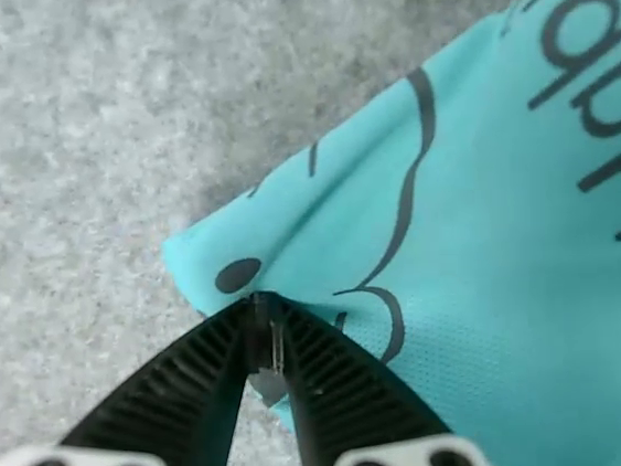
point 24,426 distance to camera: 0.139 meters.
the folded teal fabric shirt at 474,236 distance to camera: 0.112 meters.
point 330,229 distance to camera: 0.113 meters.
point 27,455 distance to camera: 0.073 meters.
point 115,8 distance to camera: 0.099 meters.
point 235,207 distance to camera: 0.113 meters.
